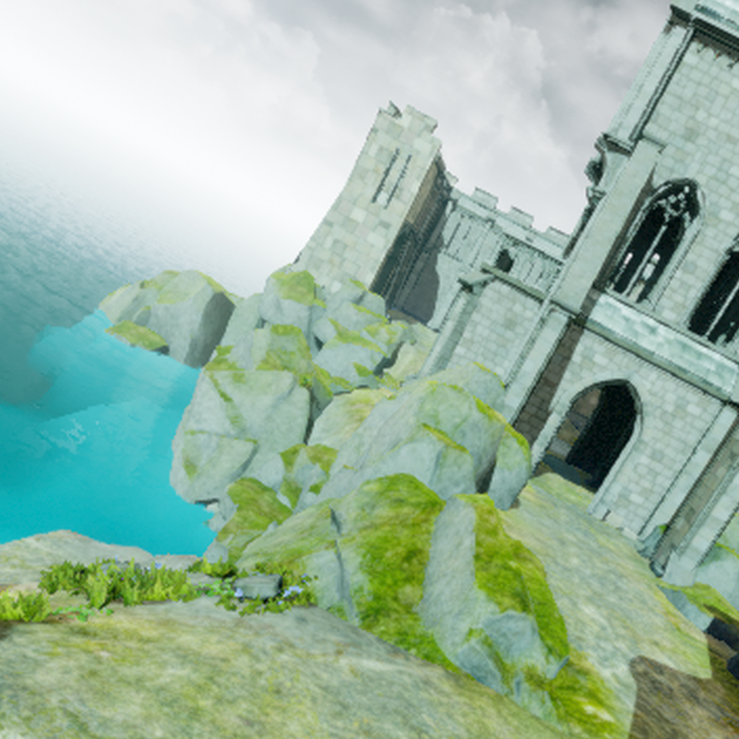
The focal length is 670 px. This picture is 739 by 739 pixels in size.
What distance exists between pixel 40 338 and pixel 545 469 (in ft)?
124

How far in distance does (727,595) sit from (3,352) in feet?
198

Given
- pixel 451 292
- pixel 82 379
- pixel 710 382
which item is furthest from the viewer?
pixel 451 292

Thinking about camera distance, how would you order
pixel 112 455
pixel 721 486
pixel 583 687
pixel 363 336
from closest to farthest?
pixel 583 687, pixel 721 486, pixel 112 455, pixel 363 336

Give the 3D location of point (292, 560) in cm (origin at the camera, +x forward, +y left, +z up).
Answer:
(1190, 140, -350)

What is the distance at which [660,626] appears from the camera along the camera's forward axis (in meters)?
14.7

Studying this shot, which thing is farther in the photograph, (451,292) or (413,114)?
(451,292)

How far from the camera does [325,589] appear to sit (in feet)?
37.1

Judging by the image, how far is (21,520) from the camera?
77.4 ft

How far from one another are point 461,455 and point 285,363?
17220 mm

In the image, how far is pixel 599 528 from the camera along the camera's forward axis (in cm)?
2194

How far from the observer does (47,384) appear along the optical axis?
1752 inches

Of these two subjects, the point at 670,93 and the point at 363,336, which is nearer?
the point at 670,93

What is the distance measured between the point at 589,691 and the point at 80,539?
15433 millimetres

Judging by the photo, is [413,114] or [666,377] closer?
[666,377]

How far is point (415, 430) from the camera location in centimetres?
1515

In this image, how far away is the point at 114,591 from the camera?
8313mm

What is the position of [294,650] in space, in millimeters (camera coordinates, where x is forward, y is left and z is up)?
(7382, 865, -3244)

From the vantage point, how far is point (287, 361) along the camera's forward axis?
1216 inches

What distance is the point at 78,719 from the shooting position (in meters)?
5.04

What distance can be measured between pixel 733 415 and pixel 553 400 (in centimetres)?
603

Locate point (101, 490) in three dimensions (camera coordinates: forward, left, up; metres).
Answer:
(27.54, 10.86, -5.10)

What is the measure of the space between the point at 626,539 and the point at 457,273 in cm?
4112
